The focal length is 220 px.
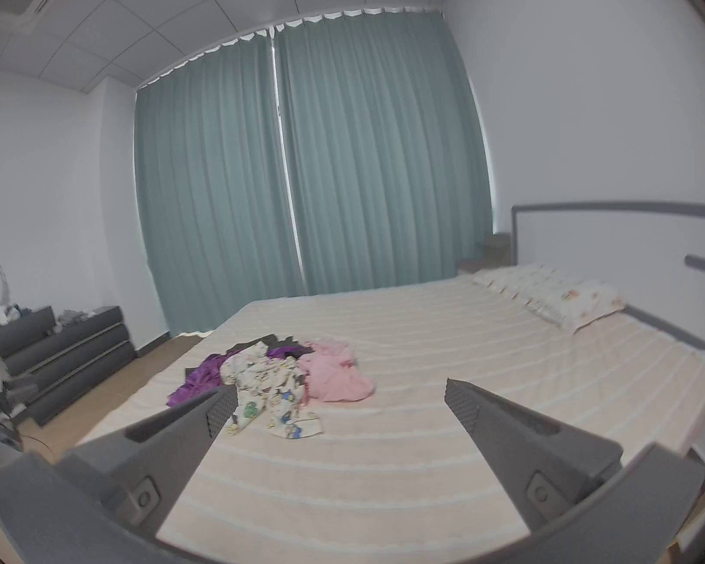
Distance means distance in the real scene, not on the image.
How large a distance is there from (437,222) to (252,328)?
1521 mm

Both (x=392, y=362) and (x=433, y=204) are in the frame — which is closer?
(x=392, y=362)

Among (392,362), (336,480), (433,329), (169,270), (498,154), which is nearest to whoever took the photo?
(336,480)

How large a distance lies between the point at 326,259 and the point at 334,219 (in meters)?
0.328

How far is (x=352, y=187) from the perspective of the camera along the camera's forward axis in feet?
5.372

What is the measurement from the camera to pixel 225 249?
1.780 meters

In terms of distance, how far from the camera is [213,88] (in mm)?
1392

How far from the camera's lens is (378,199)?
165.9 cm

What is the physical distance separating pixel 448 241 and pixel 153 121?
3.090 metres

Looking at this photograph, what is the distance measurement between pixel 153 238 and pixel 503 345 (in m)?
2.791

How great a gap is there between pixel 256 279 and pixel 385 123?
1.667 meters

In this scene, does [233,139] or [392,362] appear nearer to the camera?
[392,362]

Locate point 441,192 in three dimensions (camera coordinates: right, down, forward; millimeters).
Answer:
(711, -695, 1645)

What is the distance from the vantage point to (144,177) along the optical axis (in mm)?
1581

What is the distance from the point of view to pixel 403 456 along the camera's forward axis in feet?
1.183

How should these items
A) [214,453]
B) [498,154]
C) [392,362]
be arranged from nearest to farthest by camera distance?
[214,453] < [392,362] < [498,154]

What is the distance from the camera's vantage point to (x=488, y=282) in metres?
1.160

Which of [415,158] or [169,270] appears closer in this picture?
[415,158]

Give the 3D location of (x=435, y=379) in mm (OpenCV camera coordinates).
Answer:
(228, 263, 568)

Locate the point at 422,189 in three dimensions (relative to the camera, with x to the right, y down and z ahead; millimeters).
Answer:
(551, -715, 1635)

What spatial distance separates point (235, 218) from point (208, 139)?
79.7 cm

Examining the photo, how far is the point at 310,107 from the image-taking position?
57.91 inches

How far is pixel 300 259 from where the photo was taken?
1.761 meters
